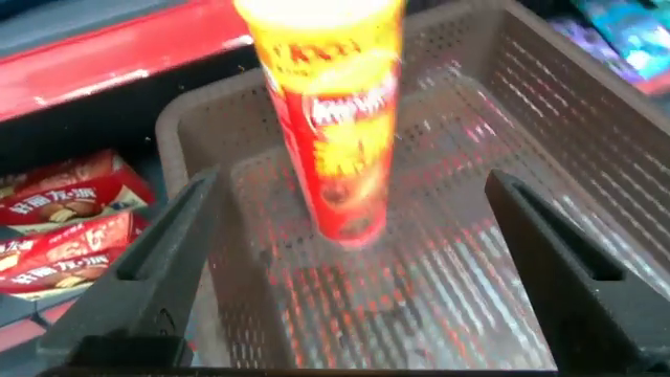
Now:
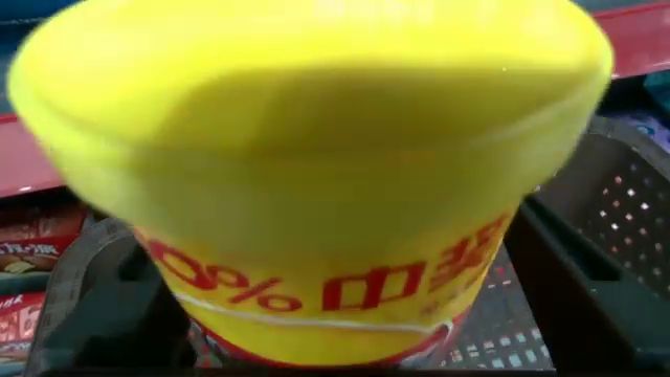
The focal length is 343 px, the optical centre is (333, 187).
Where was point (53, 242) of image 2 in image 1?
[91, 185]
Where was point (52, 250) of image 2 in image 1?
[91, 194]
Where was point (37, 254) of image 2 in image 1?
[78, 199]
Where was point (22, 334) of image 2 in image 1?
[93, 248]
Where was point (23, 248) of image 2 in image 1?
[67, 194]
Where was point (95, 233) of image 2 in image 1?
[170, 109]
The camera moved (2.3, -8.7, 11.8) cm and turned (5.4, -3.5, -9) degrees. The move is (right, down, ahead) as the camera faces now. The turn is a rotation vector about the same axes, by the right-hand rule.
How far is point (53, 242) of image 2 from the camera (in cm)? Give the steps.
In image 1: (91, 185)
Lens distortion: small
Without the rotation = (91, 185) rotated by (-5.4, 3.5, 9) degrees = (122, 182)
Disparity in x = 122 - 53 = 69 px
Pixels from centre = 122 - 333 = -211 px
Depth = (focal length · move right - pixels from centre · move ahead) / disparity = (343 · 2.3 - (-211) · 11.8) / 69 = (788.9 - (-2489.8)) / 69 = 3278.7 / 69 = 47.5 cm
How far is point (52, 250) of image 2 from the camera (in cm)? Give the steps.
In image 1: (91, 194)
Lens distortion: small
Without the rotation = (91, 194) rotated by (-5.4, 3.5, 9) degrees = (120, 190)
Disparity in x = 120 - 52 = 68 px
Pixels from centre = 120 - 333 = -213 px
Depth = (focal length · move right - pixels from centre · move ahead) / disparity = (343 · 2.3 - (-213) · 11.8) / 68 = (788.9 - (-2513.4)) / 68 = 3302.3 / 68 = 48.6 cm
